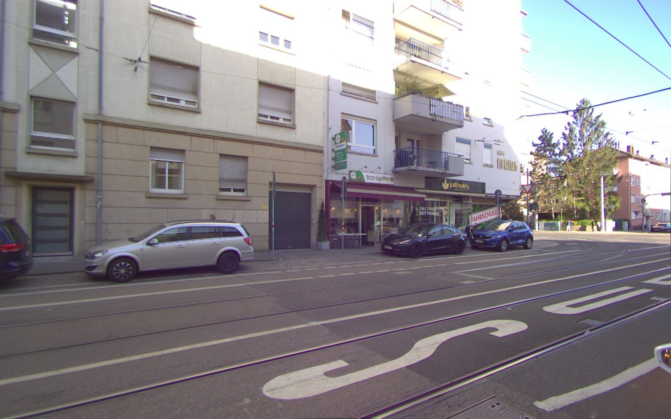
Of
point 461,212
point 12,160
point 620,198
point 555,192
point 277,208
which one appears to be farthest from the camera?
point 620,198

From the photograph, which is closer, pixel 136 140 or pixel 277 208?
pixel 136 140

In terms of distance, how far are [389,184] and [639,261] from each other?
36.5 feet

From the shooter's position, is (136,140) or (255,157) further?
(255,157)

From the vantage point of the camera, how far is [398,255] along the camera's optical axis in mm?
14427

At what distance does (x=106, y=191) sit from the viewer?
1186cm

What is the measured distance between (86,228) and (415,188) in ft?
51.5

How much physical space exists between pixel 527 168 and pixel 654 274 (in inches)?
2288

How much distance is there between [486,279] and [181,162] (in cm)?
1150

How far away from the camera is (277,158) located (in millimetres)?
15309

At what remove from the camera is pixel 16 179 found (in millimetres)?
10581

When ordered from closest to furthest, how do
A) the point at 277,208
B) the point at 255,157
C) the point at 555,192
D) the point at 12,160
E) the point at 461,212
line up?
the point at 12,160, the point at 255,157, the point at 277,208, the point at 461,212, the point at 555,192

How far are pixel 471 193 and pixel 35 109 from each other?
23.2m

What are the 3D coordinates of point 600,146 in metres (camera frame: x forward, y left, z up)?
(52.65, -40.20, 9.64)

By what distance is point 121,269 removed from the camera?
878 centimetres

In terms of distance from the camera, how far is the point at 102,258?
28.2ft

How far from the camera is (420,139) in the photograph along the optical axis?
22114 millimetres

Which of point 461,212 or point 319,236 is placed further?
point 461,212

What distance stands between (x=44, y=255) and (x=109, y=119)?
4.71 meters

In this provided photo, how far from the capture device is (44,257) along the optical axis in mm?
10905

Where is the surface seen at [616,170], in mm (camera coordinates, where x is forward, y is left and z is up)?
(58636, -47400, 6776)

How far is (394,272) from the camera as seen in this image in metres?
9.38

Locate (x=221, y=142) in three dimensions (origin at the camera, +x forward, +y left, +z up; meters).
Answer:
(13.98, 4.74, 2.72)
